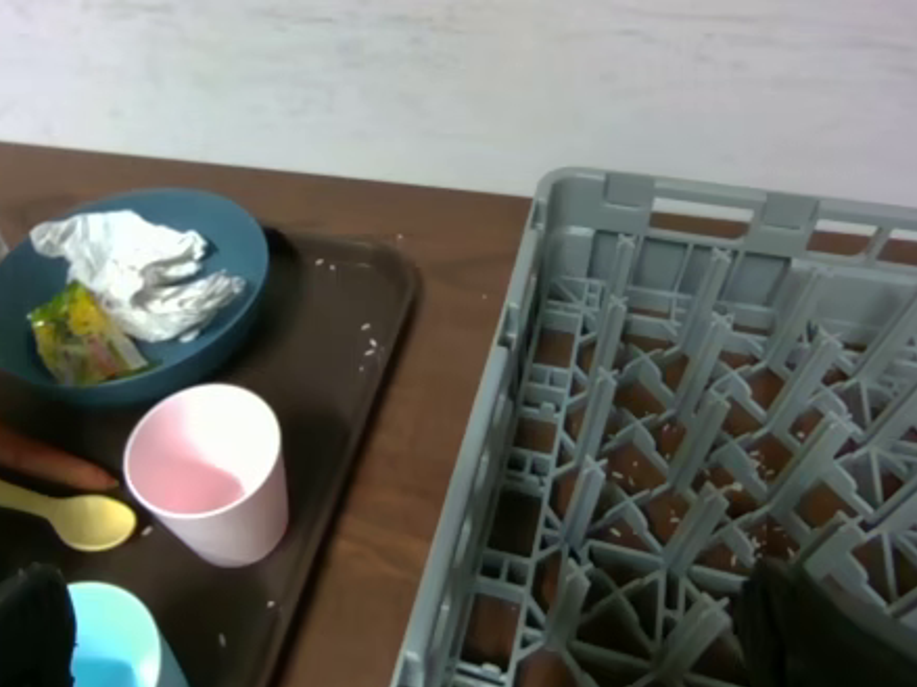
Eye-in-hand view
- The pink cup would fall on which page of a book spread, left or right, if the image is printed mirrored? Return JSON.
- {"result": "right"}
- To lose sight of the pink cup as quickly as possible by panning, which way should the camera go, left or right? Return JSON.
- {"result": "right"}
